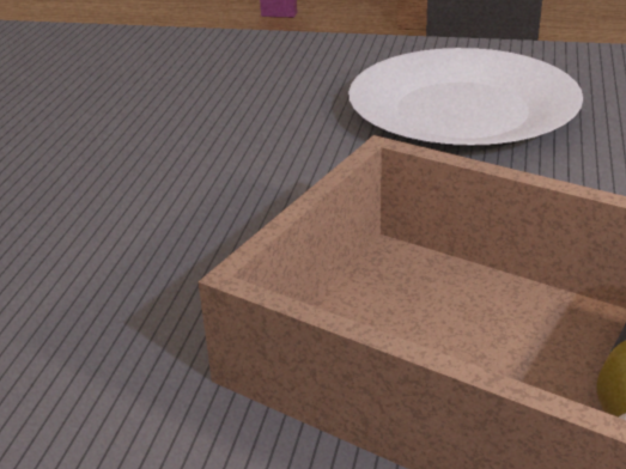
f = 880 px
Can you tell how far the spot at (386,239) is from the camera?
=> roughly 64 cm
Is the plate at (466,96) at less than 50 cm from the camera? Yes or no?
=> no
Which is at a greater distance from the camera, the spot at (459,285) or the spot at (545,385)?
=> the spot at (459,285)
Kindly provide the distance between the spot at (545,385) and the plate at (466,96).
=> roughly 39 cm
